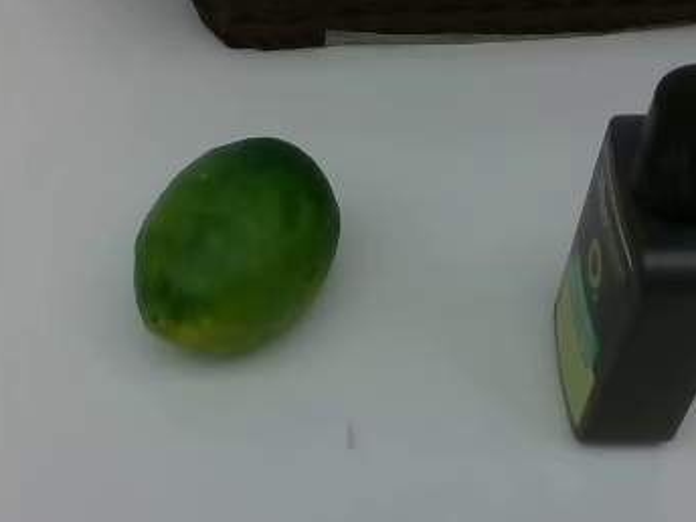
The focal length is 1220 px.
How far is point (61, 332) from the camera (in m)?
0.444
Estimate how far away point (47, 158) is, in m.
0.492
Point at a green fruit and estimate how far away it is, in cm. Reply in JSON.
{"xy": [237, 241], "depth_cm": 39.3}
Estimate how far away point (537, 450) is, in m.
0.429
